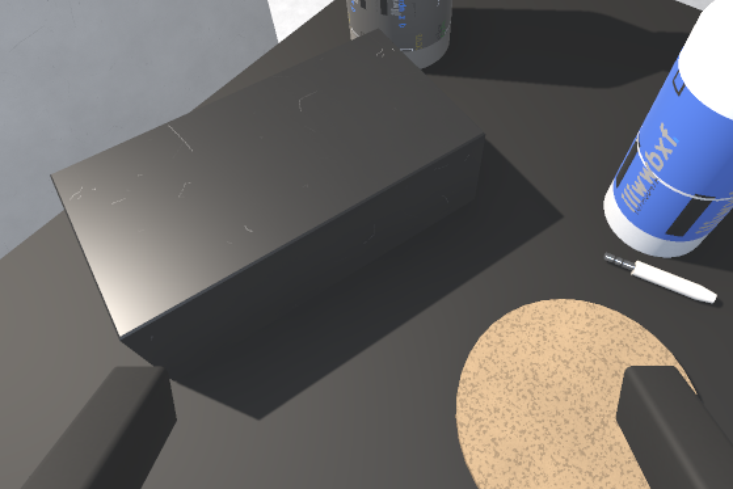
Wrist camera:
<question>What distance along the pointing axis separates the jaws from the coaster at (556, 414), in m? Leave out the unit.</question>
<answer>0.068</answer>
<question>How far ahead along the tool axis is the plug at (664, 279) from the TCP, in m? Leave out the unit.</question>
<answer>0.112</answer>
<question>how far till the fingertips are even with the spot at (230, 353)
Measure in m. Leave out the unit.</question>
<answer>0.094</answer>
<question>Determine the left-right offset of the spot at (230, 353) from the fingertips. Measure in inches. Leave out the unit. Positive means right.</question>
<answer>-2.8</answer>
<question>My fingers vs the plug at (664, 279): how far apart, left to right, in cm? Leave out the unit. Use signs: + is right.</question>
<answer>11.6</answer>
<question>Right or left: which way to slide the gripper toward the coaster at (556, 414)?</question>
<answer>right</answer>
